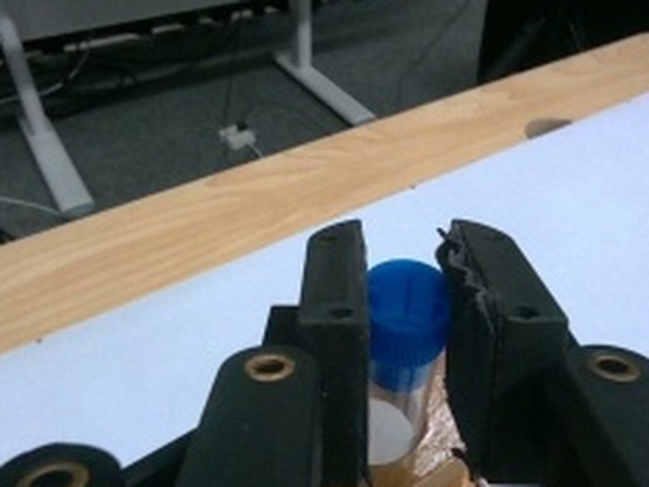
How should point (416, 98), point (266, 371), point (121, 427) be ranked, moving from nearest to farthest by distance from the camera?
point (266, 371) < point (121, 427) < point (416, 98)

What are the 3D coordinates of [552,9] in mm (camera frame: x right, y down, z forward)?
(523, -535, 1365)

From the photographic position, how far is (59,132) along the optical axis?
1.545m

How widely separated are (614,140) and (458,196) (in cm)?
12.8

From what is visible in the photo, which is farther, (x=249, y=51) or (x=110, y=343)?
(x=249, y=51)

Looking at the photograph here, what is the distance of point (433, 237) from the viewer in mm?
299

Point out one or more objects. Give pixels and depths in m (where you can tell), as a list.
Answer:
- blue-capped tube [408, 313]: 0.085 m
- clear tube [396, 390]

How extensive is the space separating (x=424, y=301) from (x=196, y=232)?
10.21 inches

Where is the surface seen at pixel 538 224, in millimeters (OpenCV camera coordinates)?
(112, -10, 310)

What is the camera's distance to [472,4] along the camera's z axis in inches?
91.68

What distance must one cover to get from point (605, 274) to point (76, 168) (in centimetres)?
135.5

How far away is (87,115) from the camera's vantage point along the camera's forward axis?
5.291 feet

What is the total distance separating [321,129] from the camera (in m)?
1.568

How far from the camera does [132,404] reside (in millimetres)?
223

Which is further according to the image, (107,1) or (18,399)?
(107,1)

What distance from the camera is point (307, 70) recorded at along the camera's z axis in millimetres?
1749

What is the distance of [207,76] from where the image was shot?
1794 mm

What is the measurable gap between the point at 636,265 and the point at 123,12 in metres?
1.475
